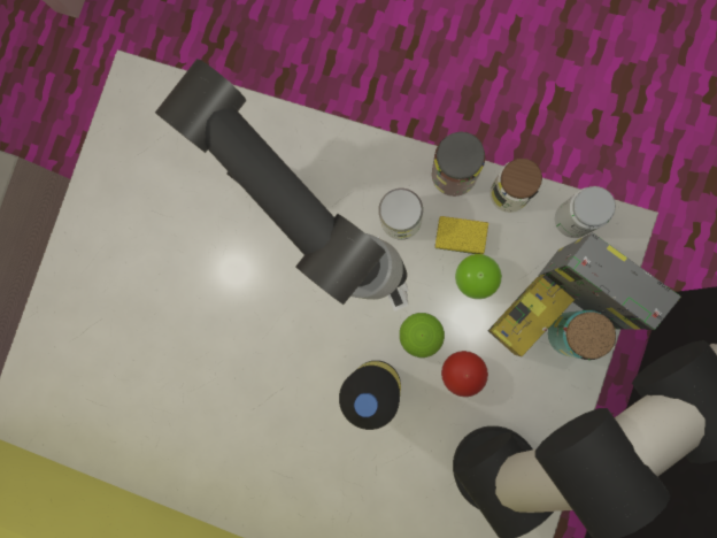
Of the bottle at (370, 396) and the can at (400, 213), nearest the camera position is the bottle.
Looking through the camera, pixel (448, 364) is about 44.9 inches away.
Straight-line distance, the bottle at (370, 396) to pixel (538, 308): 14.6 inches.
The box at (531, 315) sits 44.0 inches from the camera.
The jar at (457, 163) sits 42.5 inches from the camera.
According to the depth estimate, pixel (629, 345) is 80.4 inches from the camera.
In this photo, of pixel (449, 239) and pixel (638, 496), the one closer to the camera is pixel (638, 496).
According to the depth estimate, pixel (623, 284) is 38.4 inches from the camera.
